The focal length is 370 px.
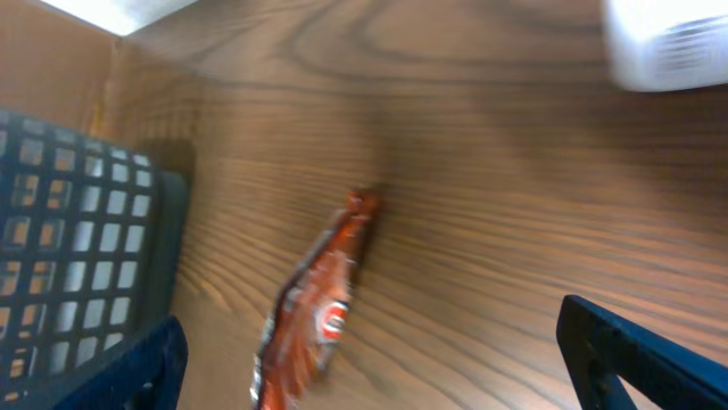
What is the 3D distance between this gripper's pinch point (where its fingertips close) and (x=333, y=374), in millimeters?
185

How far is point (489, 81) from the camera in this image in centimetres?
21.9

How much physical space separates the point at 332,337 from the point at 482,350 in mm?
104

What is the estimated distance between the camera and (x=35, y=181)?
301 mm

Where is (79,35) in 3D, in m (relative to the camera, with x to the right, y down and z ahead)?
(-0.478, -0.284, 0.620)

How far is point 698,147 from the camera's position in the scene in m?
0.156

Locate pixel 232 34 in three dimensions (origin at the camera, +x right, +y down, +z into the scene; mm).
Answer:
(-146, -192, 418)

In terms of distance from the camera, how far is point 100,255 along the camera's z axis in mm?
346

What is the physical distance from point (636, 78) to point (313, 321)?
0.220 meters

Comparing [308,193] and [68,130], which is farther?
[68,130]

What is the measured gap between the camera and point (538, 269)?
188 millimetres

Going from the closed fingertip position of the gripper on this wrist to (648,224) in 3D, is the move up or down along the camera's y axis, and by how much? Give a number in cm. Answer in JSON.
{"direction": "up", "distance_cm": 2.5}

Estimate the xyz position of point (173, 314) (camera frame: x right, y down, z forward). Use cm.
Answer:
(-20.8, 12.4, 40.7)

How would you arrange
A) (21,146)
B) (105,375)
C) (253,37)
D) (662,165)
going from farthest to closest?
(253,37) → (21,146) → (662,165) → (105,375)

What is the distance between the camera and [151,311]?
39.8 centimetres

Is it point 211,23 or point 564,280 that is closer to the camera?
point 564,280

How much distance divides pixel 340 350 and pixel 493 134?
174 millimetres

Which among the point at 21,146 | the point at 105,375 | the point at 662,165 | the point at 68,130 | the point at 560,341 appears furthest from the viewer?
the point at 68,130

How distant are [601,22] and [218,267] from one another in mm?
354

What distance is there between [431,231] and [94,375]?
18.7 cm

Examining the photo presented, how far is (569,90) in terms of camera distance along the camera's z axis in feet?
0.626

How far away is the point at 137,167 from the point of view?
0.375m

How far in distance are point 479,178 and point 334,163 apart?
116 millimetres

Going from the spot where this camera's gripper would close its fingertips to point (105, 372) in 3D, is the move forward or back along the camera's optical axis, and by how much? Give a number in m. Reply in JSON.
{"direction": "back", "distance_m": 0.028}

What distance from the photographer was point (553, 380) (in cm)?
17.6

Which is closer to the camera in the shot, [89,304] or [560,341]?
[560,341]

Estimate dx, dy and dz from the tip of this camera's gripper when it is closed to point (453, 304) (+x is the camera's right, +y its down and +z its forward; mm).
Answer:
(54, 23, 118)
